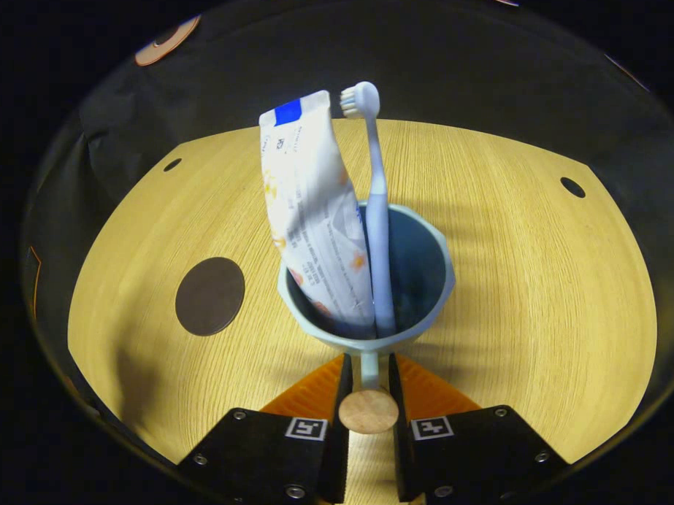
### Find the depth of the spot at <480, 98>. Use a full sentence.
The spot at <480, 98> is at a depth of 242 mm.

### How far back from the lens is the spot at <290, 98>? Use a full sentence.
The spot at <290, 98> appears at a camera distance of 361 mm.

### Based on this photo, what's the distance between the spot at <457, 373> and the spot at <290, 98>? Use a full sentence.
A straight line from the spot at <457, 373> to the spot at <290, 98> would be 530 mm long.

### How far is the spot at <220, 141> from me, looking through this camera? Use a full sentence.
Looking through the camera, the spot at <220, 141> is about 413 mm away.

### Of the spot at <457, 373> and the spot at <206, 212>, which has the smaller depth? Use a full sentence.
Of the spot at <457, 373> and the spot at <206, 212>, the lower depth value goes to the spot at <457, 373>.

